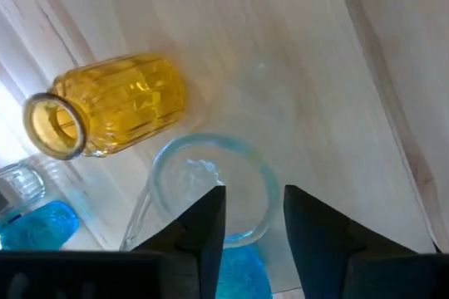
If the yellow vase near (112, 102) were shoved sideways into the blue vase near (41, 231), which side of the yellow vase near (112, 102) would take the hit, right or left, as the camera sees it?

Left.

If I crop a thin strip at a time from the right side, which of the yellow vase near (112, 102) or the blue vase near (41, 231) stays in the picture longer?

The blue vase.

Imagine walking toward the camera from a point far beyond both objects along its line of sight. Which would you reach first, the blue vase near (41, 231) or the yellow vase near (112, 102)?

The blue vase.

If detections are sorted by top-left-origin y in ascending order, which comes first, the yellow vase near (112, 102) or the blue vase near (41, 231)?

The yellow vase.

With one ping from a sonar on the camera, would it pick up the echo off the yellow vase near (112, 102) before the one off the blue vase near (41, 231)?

Yes.

